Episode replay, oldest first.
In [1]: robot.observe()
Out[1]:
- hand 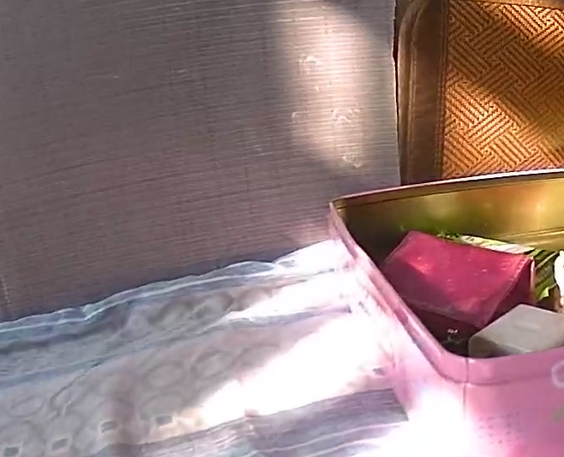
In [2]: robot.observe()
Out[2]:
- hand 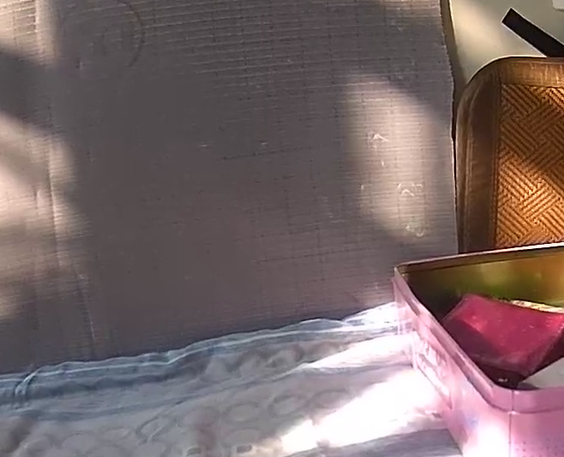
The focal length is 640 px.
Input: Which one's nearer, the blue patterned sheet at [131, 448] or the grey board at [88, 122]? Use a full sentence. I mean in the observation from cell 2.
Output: Checking the blue patterned sheet at [131, 448] against the grey board at [88, 122], the one with less depth is the blue patterned sheet.
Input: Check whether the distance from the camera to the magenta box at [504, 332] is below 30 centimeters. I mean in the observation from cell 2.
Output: no
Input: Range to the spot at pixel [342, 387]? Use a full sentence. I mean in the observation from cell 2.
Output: The depth of the spot at pixel [342, 387] is 48.1 centimeters.
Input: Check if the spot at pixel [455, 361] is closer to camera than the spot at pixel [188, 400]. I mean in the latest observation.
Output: yes
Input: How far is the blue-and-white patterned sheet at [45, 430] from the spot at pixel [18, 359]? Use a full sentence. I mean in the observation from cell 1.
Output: The blue-and-white patterned sheet at [45, 430] and the spot at pixel [18, 359] sit about 12.5 centimeters from each other.
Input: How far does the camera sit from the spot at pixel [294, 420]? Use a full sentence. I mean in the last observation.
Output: Relative to the camera, the spot at pixel [294, 420] sits at a depth of 43.4 centimeters.
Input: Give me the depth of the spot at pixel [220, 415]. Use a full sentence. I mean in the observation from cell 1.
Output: The picture puts the spot at pixel [220, 415] at a depth of 35.5 centimeters.
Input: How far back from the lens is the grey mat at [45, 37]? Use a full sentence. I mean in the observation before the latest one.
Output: From the lens, the grey mat at [45, 37] is about 45.9 centimeters away.
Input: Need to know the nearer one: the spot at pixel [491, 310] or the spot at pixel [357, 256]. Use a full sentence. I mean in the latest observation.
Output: Out of the spot at pixel [491, 310] and the spot at pixel [357, 256], closest to the camera is the spot at pixel [491, 310].
